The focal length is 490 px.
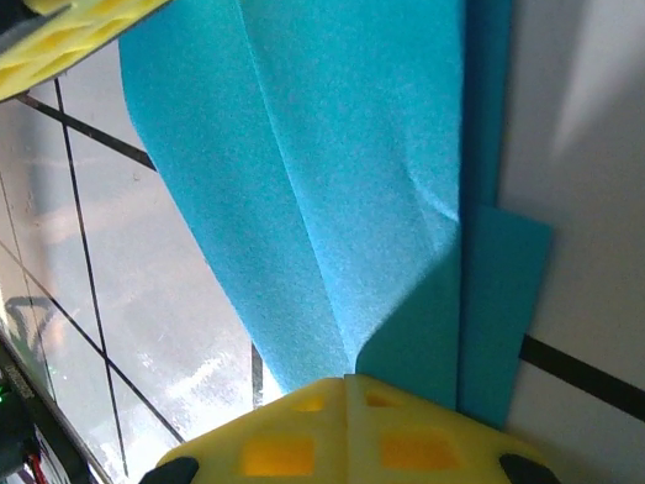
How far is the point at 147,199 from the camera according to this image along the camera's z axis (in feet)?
0.440

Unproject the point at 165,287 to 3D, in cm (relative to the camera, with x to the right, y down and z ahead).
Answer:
(-4.5, 1.3, 14.3)

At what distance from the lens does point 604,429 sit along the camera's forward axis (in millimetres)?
62

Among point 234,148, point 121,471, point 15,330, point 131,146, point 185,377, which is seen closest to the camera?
point 234,148

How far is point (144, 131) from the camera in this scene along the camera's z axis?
0.118m

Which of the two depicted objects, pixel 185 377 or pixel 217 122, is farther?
pixel 185 377

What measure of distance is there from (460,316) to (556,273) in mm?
16

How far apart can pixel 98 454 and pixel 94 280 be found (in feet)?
0.451

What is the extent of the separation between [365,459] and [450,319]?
2.3 centimetres

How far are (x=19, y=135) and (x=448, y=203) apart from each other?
0.200m

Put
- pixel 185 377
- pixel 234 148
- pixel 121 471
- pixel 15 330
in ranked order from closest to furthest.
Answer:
pixel 234 148, pixel 185 377, pixel 121 471, pixel 15 330

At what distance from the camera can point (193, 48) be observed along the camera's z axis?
0.314 feet

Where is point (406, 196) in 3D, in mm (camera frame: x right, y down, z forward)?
(12, -7, 70)

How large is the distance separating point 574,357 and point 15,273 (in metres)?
0.305

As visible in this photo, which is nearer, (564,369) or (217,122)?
(564,369)

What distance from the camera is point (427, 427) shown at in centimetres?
7.1

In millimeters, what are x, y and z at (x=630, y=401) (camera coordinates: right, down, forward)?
(37, 19, 58)

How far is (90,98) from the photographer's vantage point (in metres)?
0.141

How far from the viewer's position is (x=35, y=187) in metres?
0.206

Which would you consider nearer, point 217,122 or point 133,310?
point 217,122

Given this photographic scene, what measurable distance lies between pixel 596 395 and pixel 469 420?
19 millimetres

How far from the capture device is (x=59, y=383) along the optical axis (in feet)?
0.945

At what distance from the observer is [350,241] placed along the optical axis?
81mm
